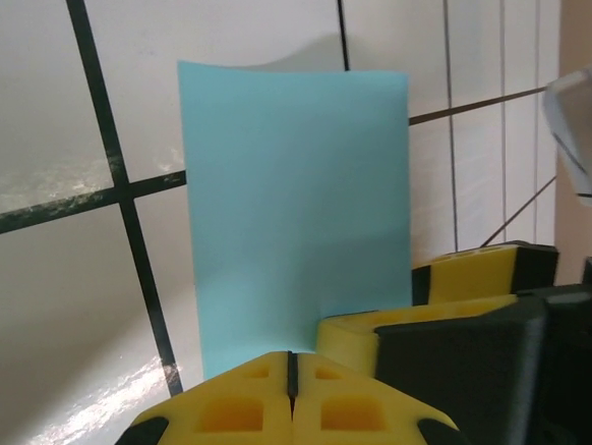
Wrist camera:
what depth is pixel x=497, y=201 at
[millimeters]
Approximately 313 mm

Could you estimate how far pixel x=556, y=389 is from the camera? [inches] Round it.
Approximately 4 in

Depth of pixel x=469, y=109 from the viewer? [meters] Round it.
Approximately 0.26 m

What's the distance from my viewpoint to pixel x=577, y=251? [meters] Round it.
Approximately 0.52 m

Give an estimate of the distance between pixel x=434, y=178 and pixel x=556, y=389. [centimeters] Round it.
Approximately 15 cm

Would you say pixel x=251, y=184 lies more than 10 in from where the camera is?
Nope

